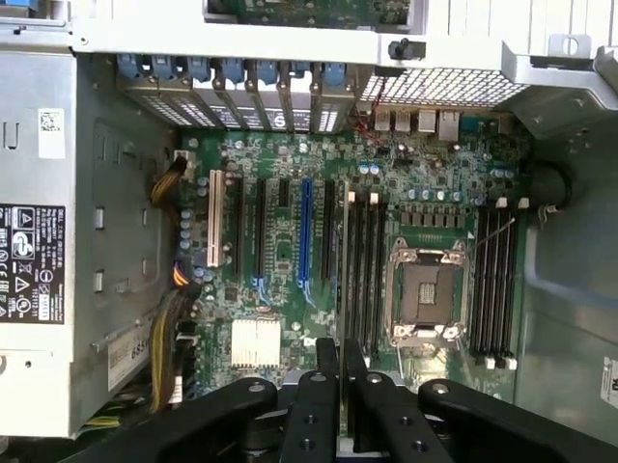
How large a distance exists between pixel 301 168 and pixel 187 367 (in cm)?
20.8

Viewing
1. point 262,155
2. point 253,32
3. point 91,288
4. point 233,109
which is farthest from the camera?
point 262,155

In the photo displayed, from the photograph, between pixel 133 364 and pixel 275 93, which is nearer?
pixel 275 93

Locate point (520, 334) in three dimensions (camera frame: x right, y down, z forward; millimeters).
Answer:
(199, 92, 353)

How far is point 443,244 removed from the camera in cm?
35.0

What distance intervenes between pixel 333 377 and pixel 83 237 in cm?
17.3

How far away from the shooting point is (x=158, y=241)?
1.056 feet

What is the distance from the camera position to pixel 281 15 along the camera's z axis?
323mm

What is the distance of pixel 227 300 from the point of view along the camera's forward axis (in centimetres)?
35.1

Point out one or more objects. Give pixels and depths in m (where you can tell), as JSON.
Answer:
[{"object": "ram", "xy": [345, 252]}, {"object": "CPU socket", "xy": [425, 295], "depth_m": 0.351}]

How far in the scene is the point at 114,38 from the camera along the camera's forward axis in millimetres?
192

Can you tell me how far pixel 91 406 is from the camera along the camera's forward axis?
23.3 centimetres

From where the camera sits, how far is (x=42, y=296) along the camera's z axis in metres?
0.205

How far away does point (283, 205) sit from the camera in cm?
34.6

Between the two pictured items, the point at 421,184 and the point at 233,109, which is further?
the point at 421,184

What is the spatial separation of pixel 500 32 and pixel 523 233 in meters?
0.197

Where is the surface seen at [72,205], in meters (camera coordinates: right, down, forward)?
(-0.127, -0.016, 0.203)

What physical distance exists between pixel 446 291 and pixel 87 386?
0.959 ft
